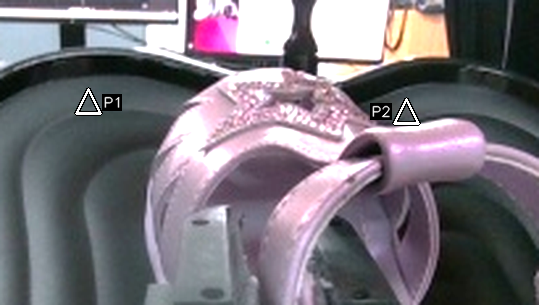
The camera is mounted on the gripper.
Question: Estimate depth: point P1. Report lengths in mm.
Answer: 232 millimeters

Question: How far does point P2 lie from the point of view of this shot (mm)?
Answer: 269 millimeters

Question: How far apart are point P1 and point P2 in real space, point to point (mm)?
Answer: 140 millimeters

